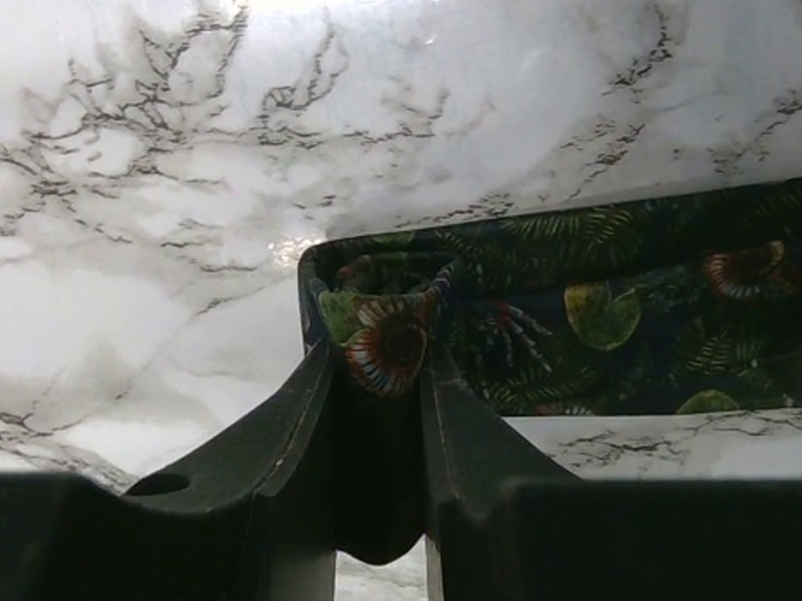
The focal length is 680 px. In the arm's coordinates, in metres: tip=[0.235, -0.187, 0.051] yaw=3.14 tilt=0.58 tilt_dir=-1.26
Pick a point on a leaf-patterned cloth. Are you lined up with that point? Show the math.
Leaf-patterned cloth: pixel (644, 307)
Spot straight below the gripper: (416, 295)
Gap right in the picture ≈ 0.059 m
Gap up in the picture ≈ 0.005 m
Picture right, in the arm's axes = (cos(yaw), sin(yaw)) = (cos(3.14), sin(3.14)) = (-1.000, 0.002)
Picture up, in the arm's axes = (-sin(yaw), cos(yaw)) = (-0.002, -1.000)
Move = gap right · picture right + gap up · picture up = 0.059 · (-1.000, 0.002) + 0.005 · (-0.002, -1.000) = (-0.059, -0.005) m
Target = tip + move = (0.235, -0.187) + (-0.059, -0.005) = (0.176, -0.192) m
Distance to move = √((-0.059)² + (-0.005)²) = 0.059 m
Lined up (within 0.02 m)? 0.059 ≥ 0.02, so no
